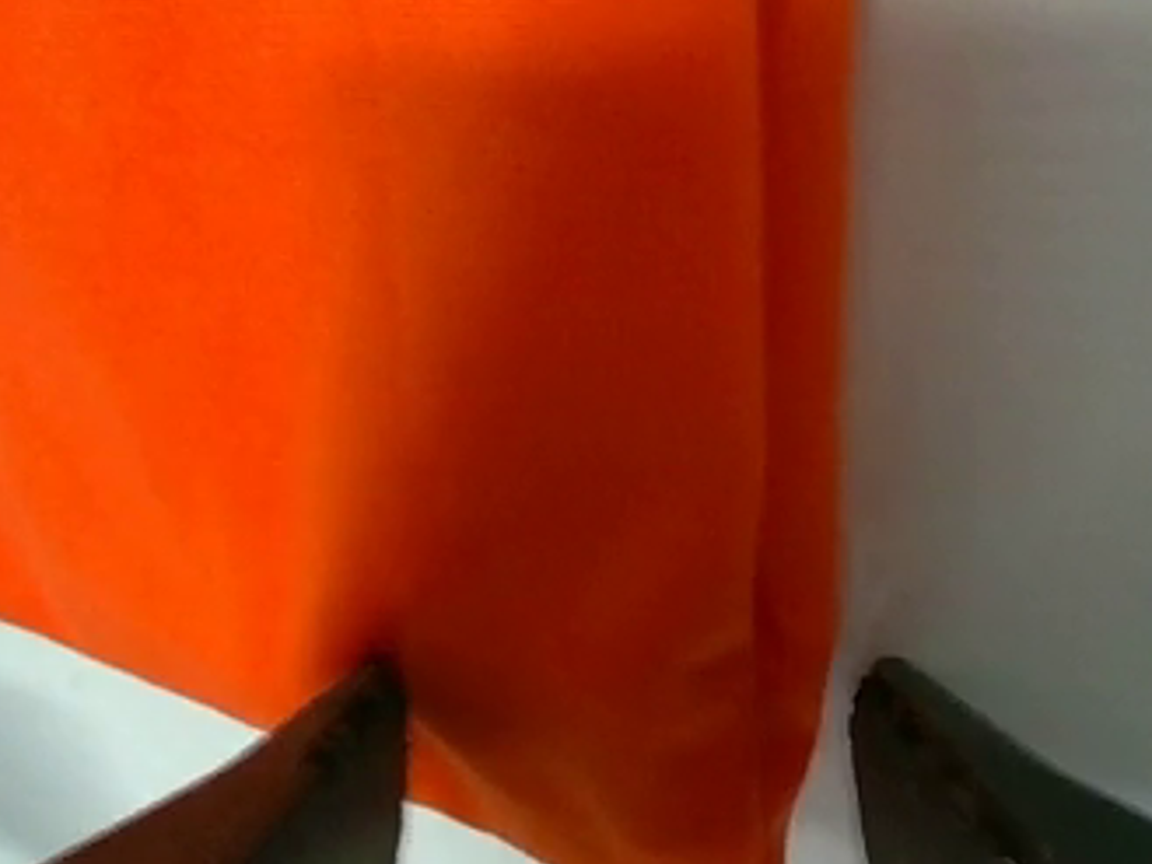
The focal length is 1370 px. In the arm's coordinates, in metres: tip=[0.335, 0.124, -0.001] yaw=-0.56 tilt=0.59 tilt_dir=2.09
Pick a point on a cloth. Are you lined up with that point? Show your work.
Cloth: pixel (183, 124)
Where the gripper would land: (624, 696)
Error right in the image ≈ -0.051 m
Error up in the image ≈ 0.055 m
Image right, in the arm's axes = (cos(yaw), sin(yaw)) = (cos(-0.56), sin(-0.56)) = (0.847, -0.531)
Image up, in the arm's axes = (-sin(yaw), cos(yaw)) = (0.531, 0.847)
Move = error right × image right + error up × image up = -0.051 × (0.847, -0.531) + 0.055 × (0.531, 0.847) = (-0.014, 0.074) m
Target = tip + move = (0.335, 0.124) + (-0.014, 0.074) = (0.321, 0.198) m
Distance to move = √((-0.014)² + 0.074²) = 0.075 m
Lined up (within 0.02 m)? 0.075 ≥ 0.02, so no
